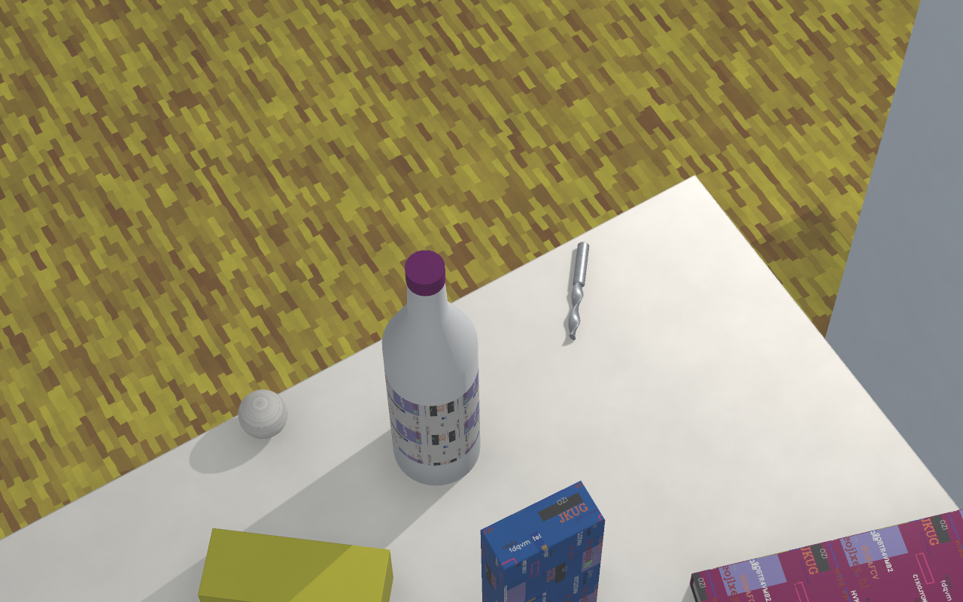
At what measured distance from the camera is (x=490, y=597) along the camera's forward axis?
1600mm

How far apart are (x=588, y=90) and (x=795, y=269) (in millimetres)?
405

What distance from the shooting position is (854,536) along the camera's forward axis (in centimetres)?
167.9

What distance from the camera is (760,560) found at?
1669 millimetres

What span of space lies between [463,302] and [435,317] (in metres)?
0.296

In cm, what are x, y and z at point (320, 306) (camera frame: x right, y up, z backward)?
(-21.6, -0.8, -270.6)

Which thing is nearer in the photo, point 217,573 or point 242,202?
point 217,573

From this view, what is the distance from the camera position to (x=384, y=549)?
163.8 centimetres

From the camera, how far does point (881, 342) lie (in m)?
2.318

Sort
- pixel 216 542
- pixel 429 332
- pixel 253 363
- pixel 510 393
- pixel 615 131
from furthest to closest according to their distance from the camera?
pixel 615 131 → pixel 253 363 → pixel 510 393 → pixel 216 542 → pixel 429 332

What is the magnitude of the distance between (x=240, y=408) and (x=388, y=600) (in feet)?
0.698

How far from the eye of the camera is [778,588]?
165.7 cm

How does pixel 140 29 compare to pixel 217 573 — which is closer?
pixel 217 573

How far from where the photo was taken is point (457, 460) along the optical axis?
1701 millimetres

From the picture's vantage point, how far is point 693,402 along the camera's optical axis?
5.807ft

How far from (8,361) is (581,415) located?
1.152 m

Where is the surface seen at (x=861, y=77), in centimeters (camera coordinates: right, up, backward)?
(54.6, 32.0, -288.7)
